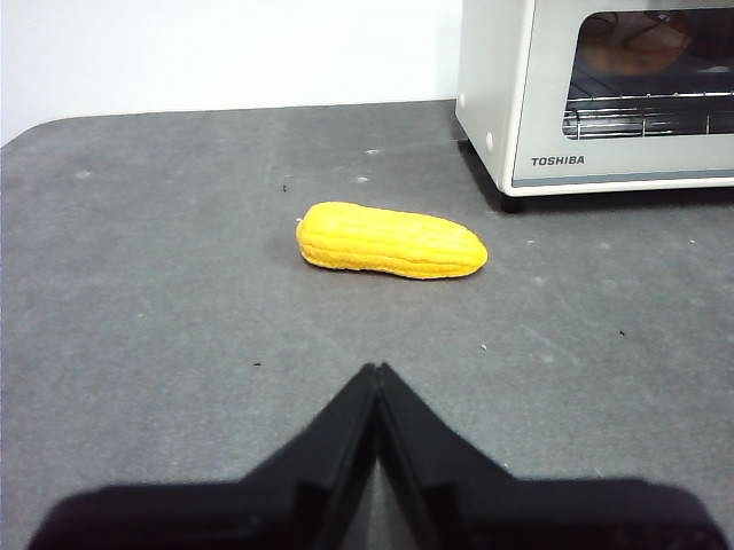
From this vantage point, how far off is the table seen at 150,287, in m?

approximately 0.367 metres

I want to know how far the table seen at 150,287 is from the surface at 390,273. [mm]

approximately 169 millimetres

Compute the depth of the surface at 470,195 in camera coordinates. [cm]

approximately 47.6 centimetres

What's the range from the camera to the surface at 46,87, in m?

approximately 0.678 metres

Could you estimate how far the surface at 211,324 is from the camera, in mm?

approximately 330 millimetres

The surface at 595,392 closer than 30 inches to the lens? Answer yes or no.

yes

